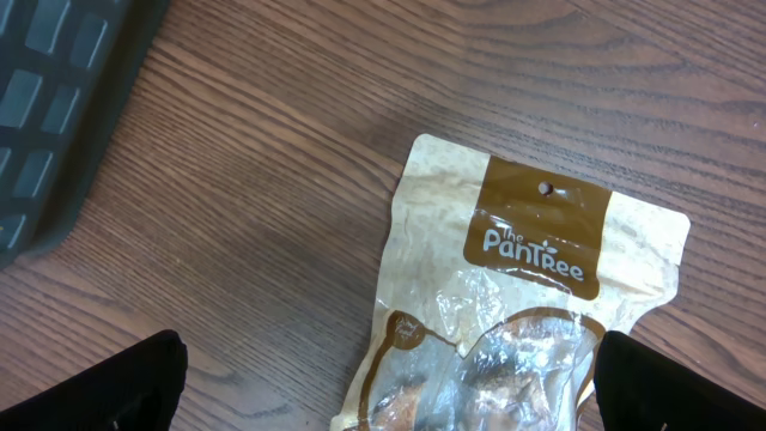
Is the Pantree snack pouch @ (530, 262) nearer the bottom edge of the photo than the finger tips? No.
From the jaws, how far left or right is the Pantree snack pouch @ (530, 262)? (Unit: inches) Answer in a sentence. The lateral shift required before the jaws line up with the Pantree snack pouch @ (530, 262) is 3 inches to the right.
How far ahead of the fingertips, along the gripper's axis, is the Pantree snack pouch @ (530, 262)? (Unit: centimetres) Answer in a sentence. The forward distance from the fingertips along the tool axis to the Pantree snack pouch @ (530, 262) is 10 centimetres.
